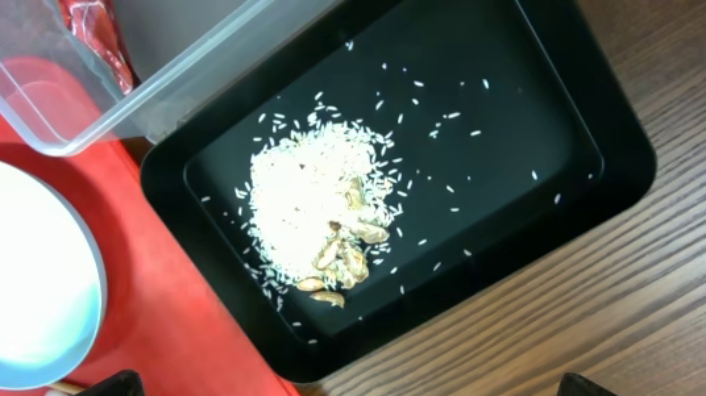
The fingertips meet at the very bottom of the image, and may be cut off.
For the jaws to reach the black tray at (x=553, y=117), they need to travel 5.1 inches right, 1.1 inches up and 8.2 inches forward.
